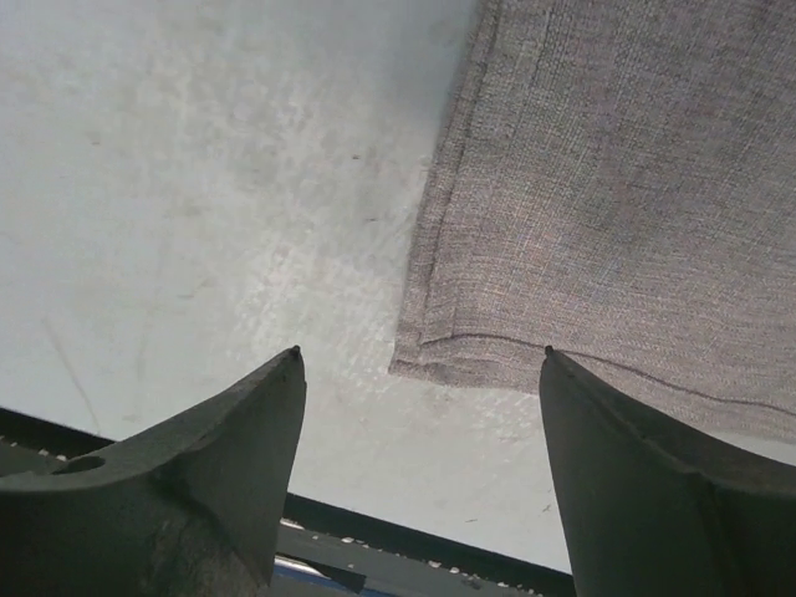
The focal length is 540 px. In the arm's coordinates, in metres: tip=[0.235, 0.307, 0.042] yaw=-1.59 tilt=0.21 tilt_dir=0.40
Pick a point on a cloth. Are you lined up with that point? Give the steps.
Cloth: at (684, 224)
Going straight down, the gripper lands at: (430, 289)
Offset right in the picture ~ 0.071 m
Offset up in the picture ~ 0.027 m
Picture right, in the arm's axes = (cos(yaw), sin(yaw)) = (cos(-1.59), sin(-1.59)) = (-0.019, -1.000)
Picture up, in the arm's axes = (-sin(yaw), cos(yaw)) = (1.000, -0.019)
Move = offset right * picture right + offset up * picture up = 0.071 * (-0.019, -1.000) + 0.027 * (1.000, -0.019) = (0.026, -0.072) m
Target = tip + move = (0.235, 0.307) + (0.026, -0.072) = (0.261, 0.235) m
Length of the move = sqrt(0.026**2 + (-0.072)**2) = 0.077 m
Lined up (within 0.02 m)? 0.077 >= 0.02, so no
